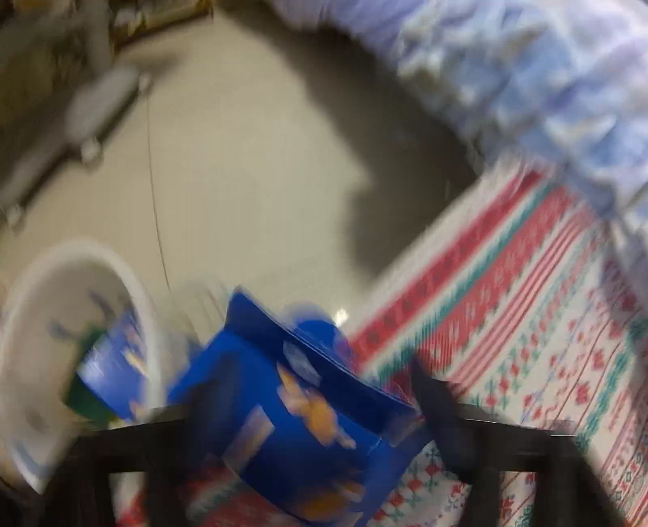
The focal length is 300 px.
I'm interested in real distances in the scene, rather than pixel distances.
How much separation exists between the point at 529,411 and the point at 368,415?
0.300 ft

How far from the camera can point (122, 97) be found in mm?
577

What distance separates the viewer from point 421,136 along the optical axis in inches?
25.83

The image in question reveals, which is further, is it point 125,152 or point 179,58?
point 179,58

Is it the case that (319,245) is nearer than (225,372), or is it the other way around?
(225,372)

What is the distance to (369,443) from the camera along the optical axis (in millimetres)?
119

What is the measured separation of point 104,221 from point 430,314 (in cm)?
69.5

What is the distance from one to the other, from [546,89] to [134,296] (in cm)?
31.6

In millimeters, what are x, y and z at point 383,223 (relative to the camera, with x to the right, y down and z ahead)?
(110, -100, 585)

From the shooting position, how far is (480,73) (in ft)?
0.633

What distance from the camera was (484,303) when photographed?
14.7 centimetres

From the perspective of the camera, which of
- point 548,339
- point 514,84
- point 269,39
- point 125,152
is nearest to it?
point 548,339

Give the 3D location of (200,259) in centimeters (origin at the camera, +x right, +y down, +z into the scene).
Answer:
(-23.9, -2.8, 53.3)

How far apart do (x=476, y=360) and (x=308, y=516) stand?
0.111 m

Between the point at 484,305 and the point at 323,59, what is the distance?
3.062 ft

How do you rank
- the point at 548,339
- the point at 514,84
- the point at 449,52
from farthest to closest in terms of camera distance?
1. the point at 449,52
2. the point at 514,84
3. the point at 548,339

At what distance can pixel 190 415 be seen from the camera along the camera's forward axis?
6.2 cm

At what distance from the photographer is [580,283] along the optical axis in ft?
0.478

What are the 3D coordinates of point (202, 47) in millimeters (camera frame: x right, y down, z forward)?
(-470, -855, 827)

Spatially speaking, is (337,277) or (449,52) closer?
(449,52)

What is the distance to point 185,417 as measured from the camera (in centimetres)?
6.1

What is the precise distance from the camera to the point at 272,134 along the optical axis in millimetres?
632

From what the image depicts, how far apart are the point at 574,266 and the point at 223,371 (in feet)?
0.678
